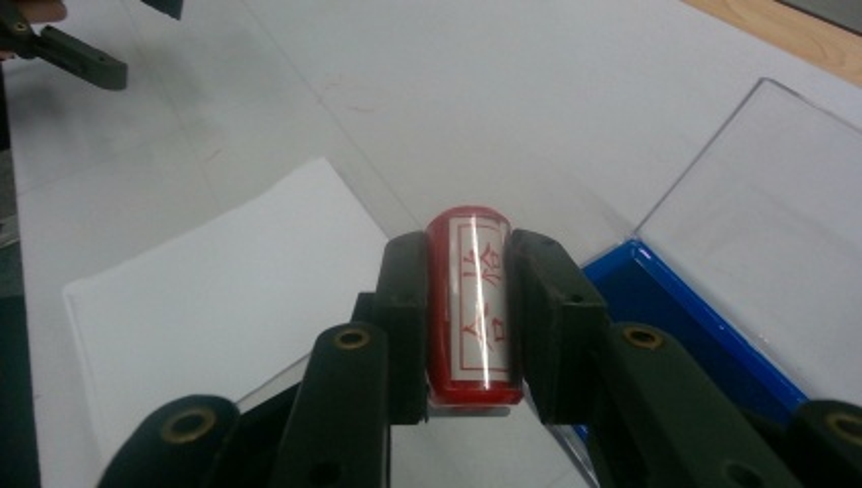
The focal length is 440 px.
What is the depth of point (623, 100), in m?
0.296
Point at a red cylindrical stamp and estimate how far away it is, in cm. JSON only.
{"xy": [474, 371], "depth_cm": 8.4}
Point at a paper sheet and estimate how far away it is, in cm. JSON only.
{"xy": [196, 320], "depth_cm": 21.8}
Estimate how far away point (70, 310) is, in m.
0.226
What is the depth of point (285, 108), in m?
0.312
